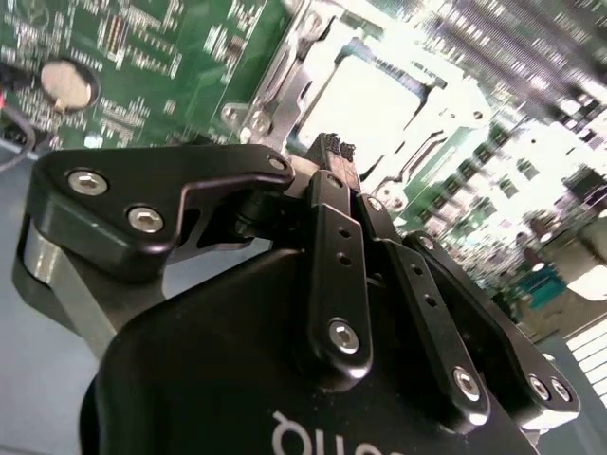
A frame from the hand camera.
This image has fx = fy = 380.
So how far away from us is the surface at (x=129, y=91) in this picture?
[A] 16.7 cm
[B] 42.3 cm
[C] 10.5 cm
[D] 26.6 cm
A
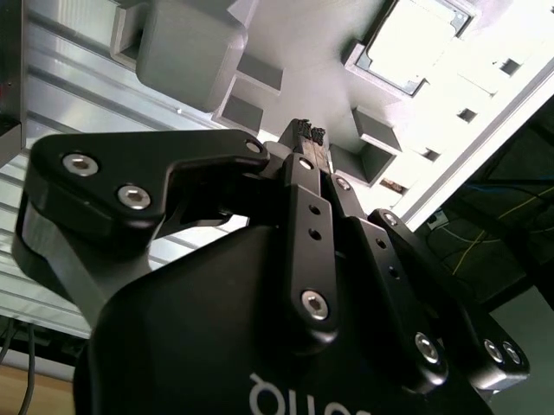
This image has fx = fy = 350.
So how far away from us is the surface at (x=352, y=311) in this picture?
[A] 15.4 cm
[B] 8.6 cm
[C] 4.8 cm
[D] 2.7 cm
B
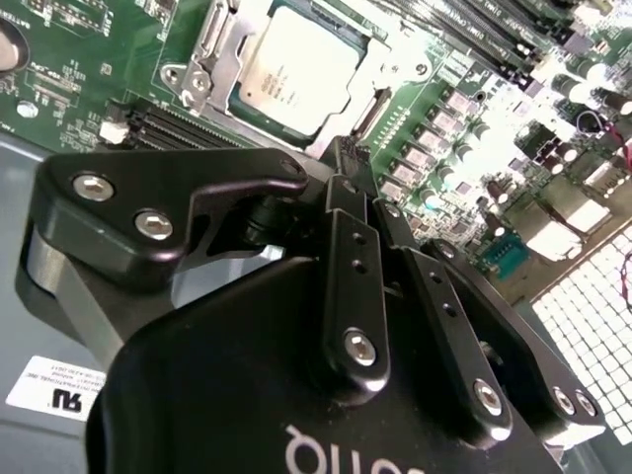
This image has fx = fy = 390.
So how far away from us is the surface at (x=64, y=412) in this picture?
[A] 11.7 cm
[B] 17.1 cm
A
